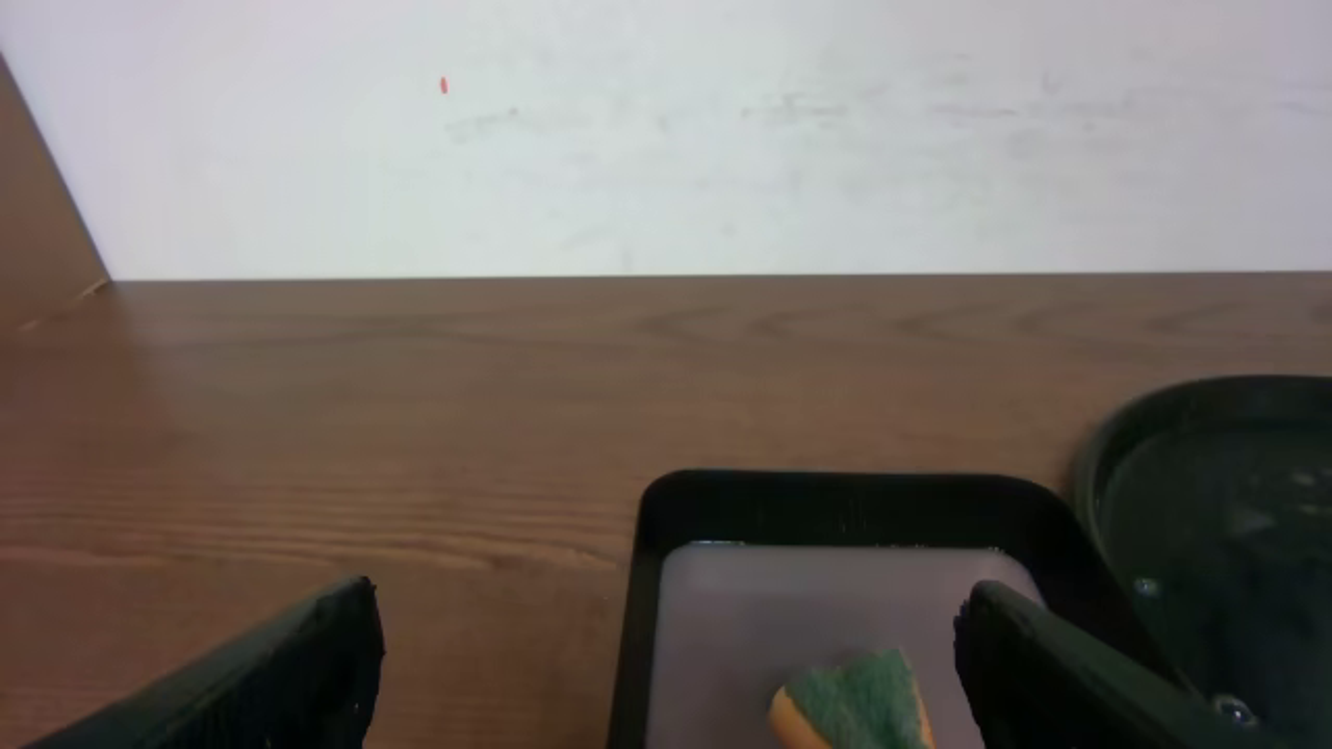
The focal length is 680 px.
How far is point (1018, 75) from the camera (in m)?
0.521
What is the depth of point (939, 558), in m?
0.313
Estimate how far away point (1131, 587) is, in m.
0.295
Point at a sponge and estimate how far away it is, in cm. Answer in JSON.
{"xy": [848, 708], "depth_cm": 22.0}
